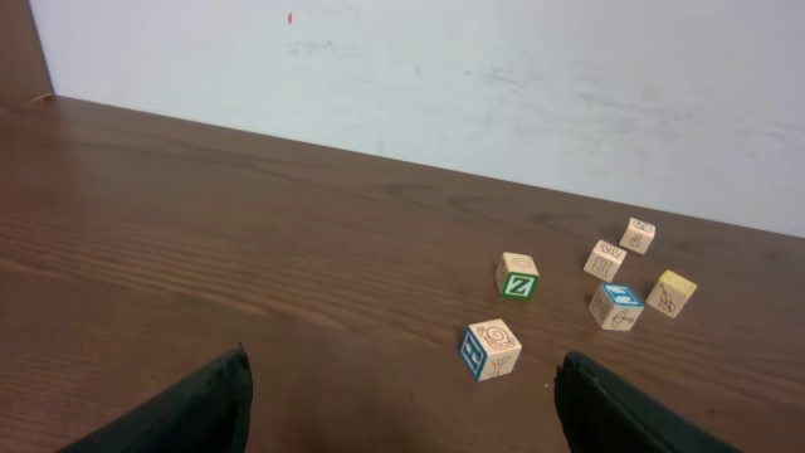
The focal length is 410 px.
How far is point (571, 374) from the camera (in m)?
0.087
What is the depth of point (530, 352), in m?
0.329
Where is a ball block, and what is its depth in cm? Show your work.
Position in the image: (605, 259)
Edge pixels: (597, 275), (613, 245)
Apparent span = sqrt((613 - 597)**2 + (275 - 245)**2) = 34 px
Physical span ~ 3.6 cm
Distance = focal length * physical span / apparent span = 410 * 3.6 / 34 = 43.4 cm
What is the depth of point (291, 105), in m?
0.572
